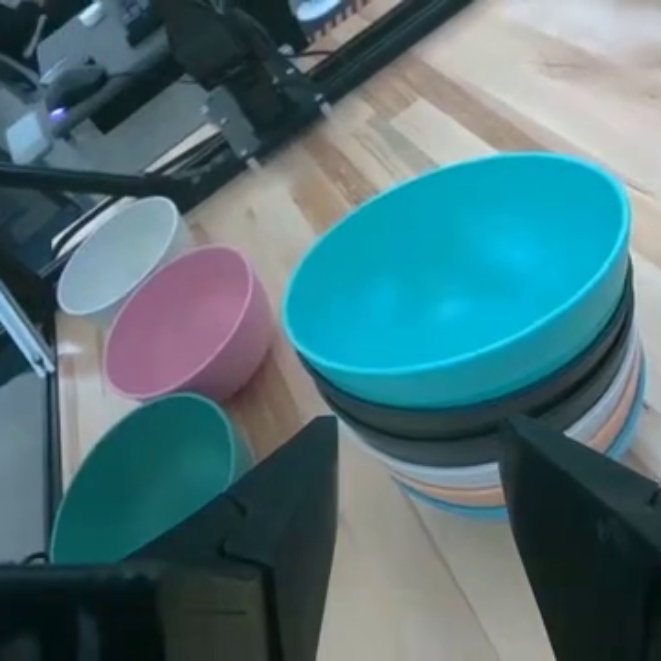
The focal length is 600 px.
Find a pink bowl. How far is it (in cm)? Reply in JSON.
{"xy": [190, 336], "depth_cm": 53.9}
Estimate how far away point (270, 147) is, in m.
0.708
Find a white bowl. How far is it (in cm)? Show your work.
Location: (142, 239)
Edges: (67, 312), (175, 207)
Span in the image = sqrt((175 - 67)^2 + (312 - 207)^2) = 151 px
Physical span: about 15.0 cm
Distance from the camera = focal length * physical span / span in the image = 600 * 15.0 / 151 = 59.6 cm
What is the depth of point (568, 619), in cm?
7.9
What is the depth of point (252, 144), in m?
0.705
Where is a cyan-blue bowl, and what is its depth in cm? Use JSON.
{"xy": [456, 291], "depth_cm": 32.7}
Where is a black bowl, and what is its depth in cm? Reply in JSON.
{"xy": [459, 421], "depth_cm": 21.9}
